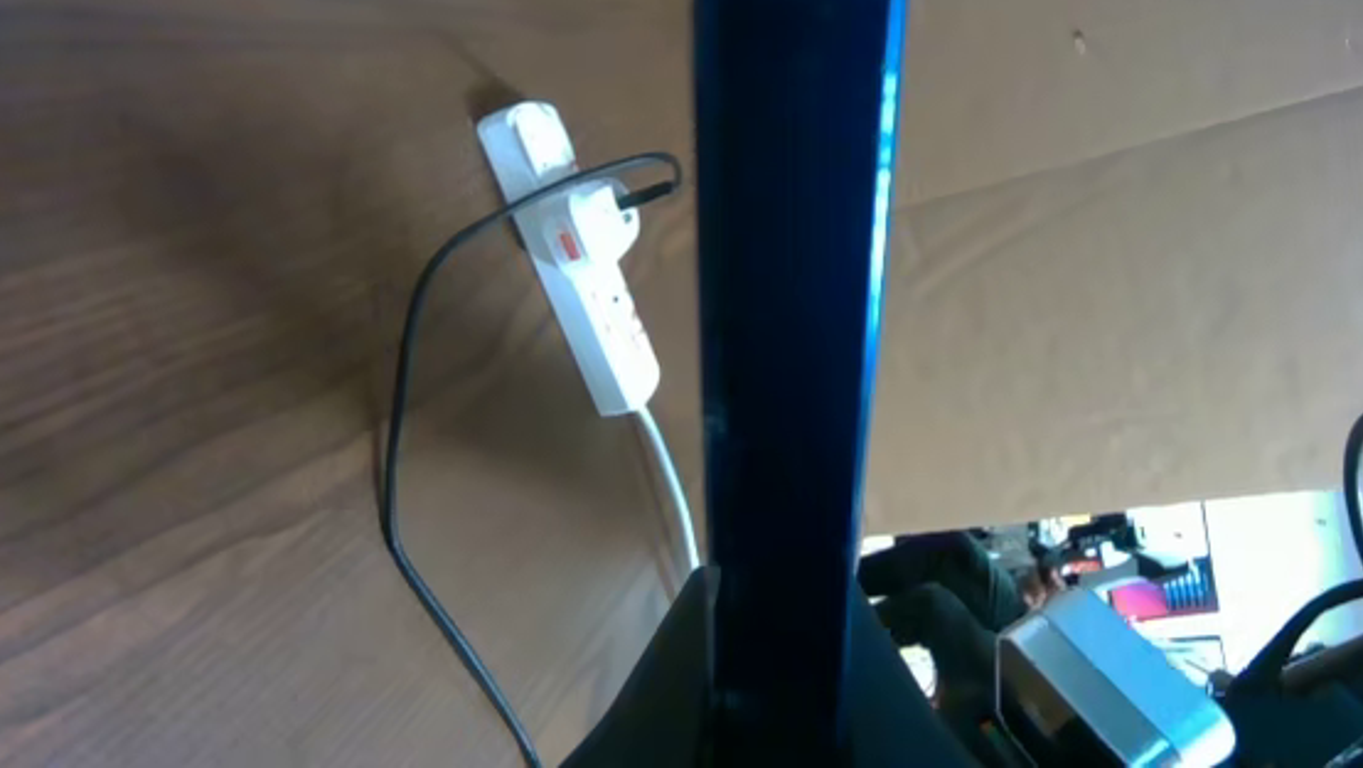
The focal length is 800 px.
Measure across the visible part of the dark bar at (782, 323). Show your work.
Physical size ≈ 1.1 cm
Endpoints: (702, 323), (877, 323)
Apparent size = 877 - 702 = 175 px
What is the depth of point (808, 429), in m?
0.054
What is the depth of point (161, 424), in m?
0.283
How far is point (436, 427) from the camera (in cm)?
40.3
